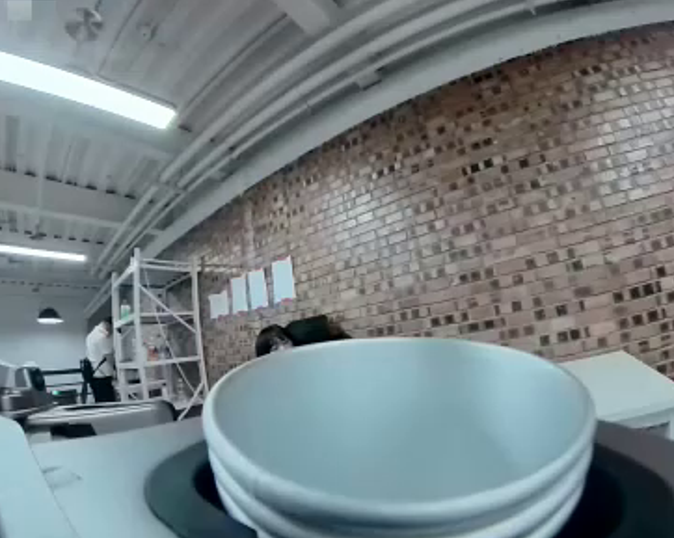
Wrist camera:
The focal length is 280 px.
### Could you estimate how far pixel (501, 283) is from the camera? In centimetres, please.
approximately 105.3 cm

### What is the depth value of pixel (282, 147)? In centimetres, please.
approximately 202.7 cm

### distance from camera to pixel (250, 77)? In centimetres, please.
approximately 172.7 cm

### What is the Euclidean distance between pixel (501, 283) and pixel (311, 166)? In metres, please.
approximately 1.368 m

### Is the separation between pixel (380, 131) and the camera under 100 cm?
no

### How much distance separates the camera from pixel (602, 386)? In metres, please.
approximately 0.528 m

